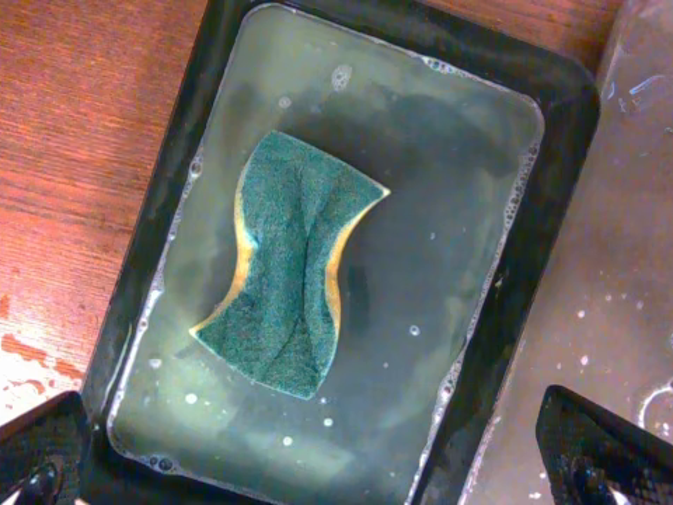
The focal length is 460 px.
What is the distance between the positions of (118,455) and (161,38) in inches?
8.99

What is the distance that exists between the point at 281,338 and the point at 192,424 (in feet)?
0.26

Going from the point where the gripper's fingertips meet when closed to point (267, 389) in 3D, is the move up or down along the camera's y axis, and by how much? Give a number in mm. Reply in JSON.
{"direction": "down", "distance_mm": 41}

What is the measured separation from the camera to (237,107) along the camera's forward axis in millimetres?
243

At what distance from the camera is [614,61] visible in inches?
10.32

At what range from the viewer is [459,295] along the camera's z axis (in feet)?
0.84

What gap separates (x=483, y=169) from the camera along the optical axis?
0.26 m

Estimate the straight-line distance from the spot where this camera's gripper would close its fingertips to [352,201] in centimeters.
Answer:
14.1

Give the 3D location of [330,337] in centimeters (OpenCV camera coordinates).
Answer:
(-0.3, 4.2, 22.5)

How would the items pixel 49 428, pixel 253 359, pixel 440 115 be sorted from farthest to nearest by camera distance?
pixel 440 115 > pixel 253 359 > pixel 49 428

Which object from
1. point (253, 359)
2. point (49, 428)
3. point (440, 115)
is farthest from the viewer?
point (440, 115)

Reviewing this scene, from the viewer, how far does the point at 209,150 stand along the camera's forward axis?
0.795ft

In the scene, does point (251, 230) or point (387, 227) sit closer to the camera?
point (251, 230)

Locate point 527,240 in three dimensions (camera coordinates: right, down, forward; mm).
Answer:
(102, -6, 248)

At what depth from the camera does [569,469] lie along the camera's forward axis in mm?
87

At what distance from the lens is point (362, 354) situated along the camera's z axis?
0.831 ft

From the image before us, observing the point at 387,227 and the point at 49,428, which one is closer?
the point at 49,428

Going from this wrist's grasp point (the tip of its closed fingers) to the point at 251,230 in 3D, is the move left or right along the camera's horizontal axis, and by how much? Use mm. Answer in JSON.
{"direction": "left", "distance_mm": 36}

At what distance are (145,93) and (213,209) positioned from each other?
0.240 ft

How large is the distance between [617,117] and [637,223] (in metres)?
0.06

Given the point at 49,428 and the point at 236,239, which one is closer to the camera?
the point at 49,428

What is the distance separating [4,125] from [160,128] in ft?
0.27

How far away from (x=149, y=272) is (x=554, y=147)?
22.5cm

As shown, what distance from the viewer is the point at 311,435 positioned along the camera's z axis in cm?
25.3

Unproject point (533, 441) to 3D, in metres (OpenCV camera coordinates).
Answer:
(0.113, 0.108, 0.265)

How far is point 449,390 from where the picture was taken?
25.8 cm

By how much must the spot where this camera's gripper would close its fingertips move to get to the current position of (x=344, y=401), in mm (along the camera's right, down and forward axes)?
(9, 49, 158)
